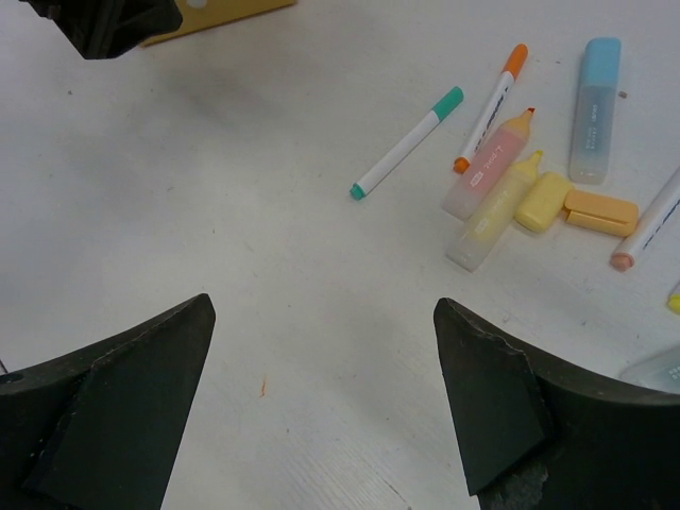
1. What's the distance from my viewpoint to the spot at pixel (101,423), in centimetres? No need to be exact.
Around 8 cm.
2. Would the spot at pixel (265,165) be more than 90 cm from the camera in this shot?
No.
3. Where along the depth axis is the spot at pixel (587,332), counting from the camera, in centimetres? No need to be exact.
Around 26 cm.
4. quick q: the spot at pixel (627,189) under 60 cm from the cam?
Yes.
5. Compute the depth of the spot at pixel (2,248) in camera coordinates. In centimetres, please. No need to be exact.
Around 39 cm.
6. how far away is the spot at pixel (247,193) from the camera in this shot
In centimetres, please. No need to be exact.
Around 35 cm.
